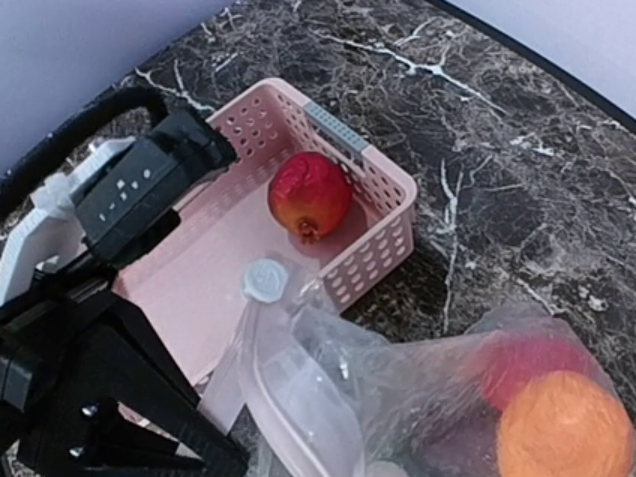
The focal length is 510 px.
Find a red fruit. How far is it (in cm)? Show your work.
Pixel: (311, 192)
Edges: (278, 171), (342, 220)
Apparent size = √((342 − 278)² + (220 − 171)²) = 81 px
Actual size ≈ 6.8 cm
Depth = focal length × actual size / apparent size = 510 × 6.8 / 81 = 42.8 cm
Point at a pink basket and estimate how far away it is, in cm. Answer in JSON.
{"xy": [185, 285], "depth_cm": 46.5}
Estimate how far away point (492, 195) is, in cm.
44.3
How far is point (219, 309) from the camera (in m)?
0.446
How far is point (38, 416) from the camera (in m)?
0.151
